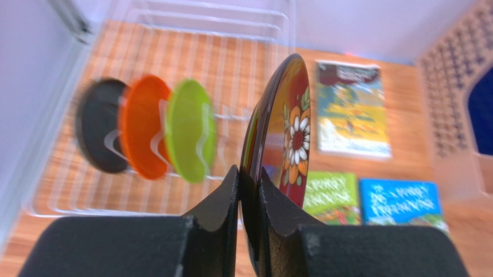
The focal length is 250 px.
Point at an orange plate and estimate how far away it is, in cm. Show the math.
Location: (141, 127)
Endpoints: (145, 74), (145, 178)
Apparent span = 178 - 74 = 104 px
True span ~ 13.9 cm
Depth = focal length * true span / apparent span = 250 * 13.9 / 104 = 33.4 cm
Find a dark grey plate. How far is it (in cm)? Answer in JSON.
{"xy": [99, 125], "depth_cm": 34.3}
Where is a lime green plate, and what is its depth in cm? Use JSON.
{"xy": [188, 131], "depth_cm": 33.9}
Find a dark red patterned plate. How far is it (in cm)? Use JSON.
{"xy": [292, 133], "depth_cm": 19.8}
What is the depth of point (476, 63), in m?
0.404
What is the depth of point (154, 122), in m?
0.354
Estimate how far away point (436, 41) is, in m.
0.499
